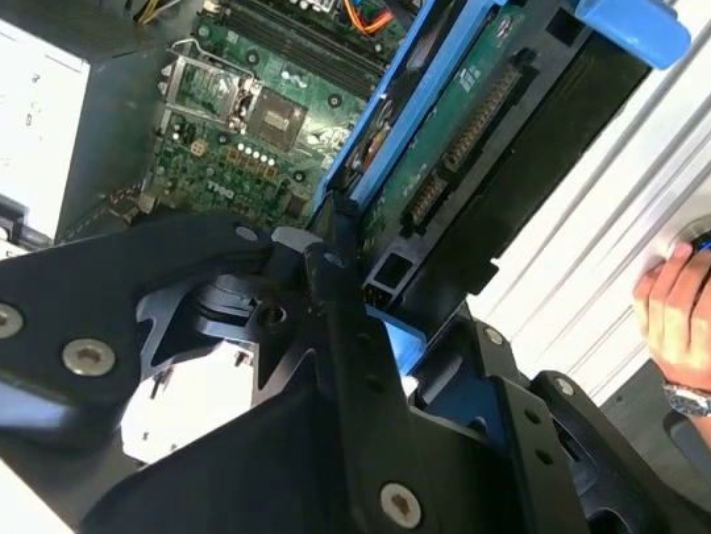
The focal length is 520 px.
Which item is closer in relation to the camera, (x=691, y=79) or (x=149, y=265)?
(x=149, y=265)

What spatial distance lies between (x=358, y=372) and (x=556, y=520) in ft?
0.120

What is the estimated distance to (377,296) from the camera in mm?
132

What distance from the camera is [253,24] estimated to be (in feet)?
1.349

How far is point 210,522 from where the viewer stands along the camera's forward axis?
0.197 feet

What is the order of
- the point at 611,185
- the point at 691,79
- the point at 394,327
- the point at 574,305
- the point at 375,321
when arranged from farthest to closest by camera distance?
the point at 574,305
the point at 611,185
the point at 691,79
the point at 394,327
the point at 375,321

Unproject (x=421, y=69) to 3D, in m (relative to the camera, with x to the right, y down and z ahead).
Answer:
(0.020, -0.060, 0.158)

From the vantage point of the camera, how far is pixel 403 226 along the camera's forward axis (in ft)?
0.408

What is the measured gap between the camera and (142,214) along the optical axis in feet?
1.390

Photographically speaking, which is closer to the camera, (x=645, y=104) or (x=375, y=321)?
(x=375, y=321)

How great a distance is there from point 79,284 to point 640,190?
494mm

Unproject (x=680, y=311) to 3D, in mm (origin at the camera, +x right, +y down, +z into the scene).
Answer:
(289, 40, 461)

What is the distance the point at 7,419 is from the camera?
64 mm

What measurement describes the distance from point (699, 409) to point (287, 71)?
526 millimetres

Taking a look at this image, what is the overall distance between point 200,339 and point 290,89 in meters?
0.366

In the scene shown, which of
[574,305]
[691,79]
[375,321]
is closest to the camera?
[375,321]

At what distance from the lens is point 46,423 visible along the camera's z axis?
64 millimetres

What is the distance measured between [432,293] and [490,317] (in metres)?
0.435

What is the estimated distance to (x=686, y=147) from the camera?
0.446m

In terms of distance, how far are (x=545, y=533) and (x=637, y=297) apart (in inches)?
19.73

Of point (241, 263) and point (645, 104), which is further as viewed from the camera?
point (645, 104)

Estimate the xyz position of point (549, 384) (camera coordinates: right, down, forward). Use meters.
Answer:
(0.045, 0.027, 0.121)

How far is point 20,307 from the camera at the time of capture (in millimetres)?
71
